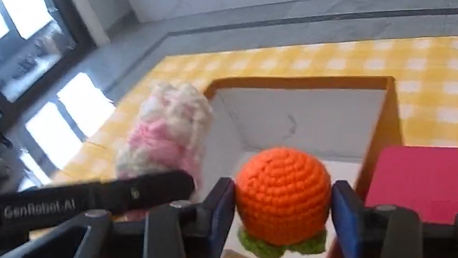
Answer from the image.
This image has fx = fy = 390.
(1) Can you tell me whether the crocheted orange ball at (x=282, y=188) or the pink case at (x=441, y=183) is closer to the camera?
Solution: The crocheted orange ball.
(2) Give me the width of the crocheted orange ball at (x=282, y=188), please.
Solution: Approximately 1.2 in.
